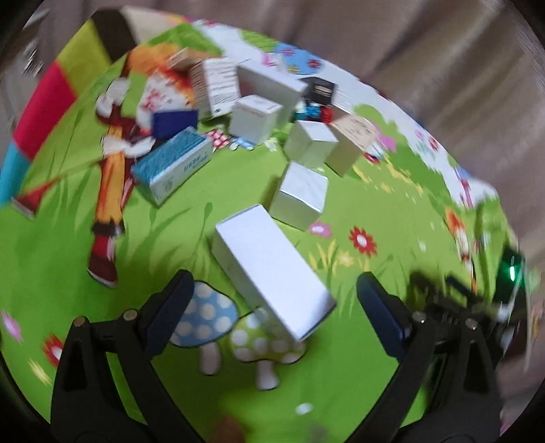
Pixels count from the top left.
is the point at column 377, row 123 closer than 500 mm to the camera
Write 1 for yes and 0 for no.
1
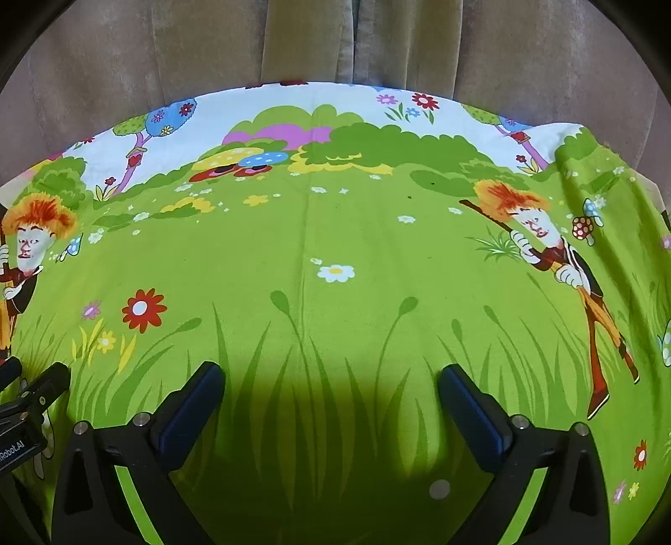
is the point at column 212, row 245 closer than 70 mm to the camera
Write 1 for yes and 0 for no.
0
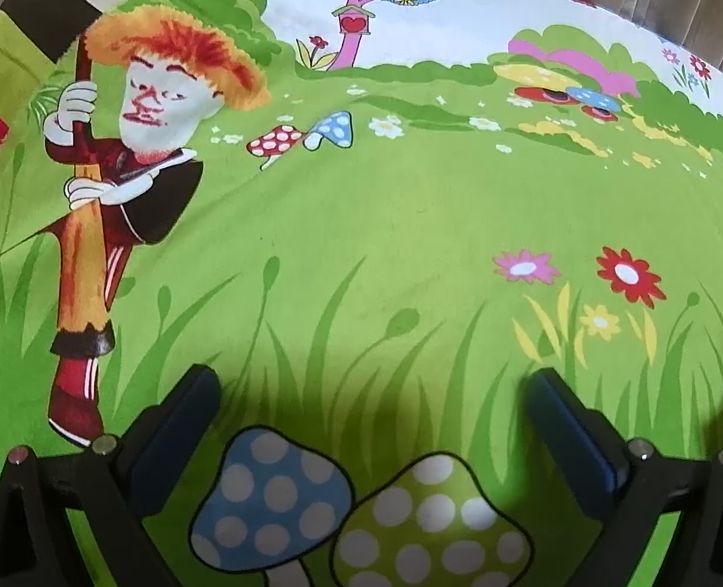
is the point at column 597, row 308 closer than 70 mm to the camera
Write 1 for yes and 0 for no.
0
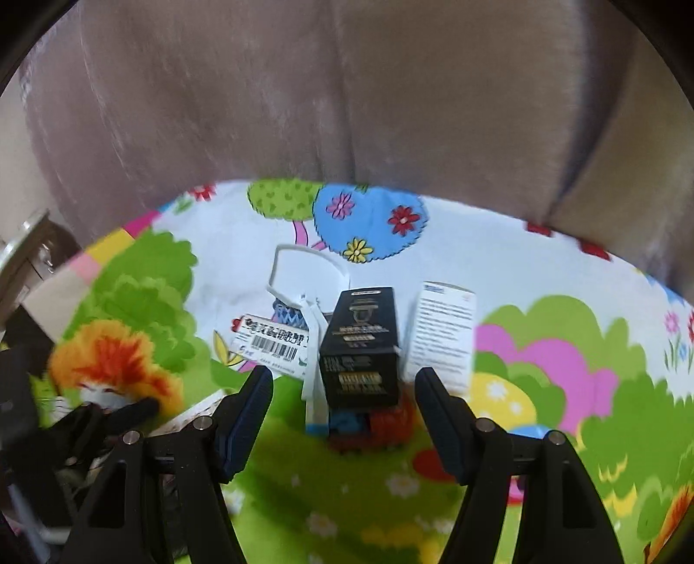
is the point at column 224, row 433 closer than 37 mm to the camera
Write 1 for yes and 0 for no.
0
